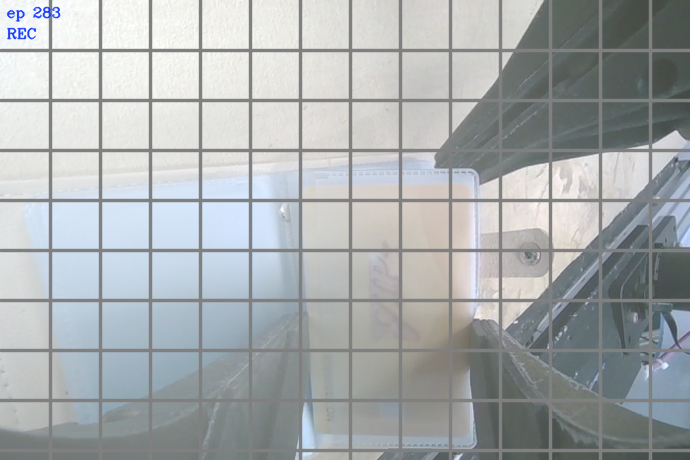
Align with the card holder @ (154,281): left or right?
Left.

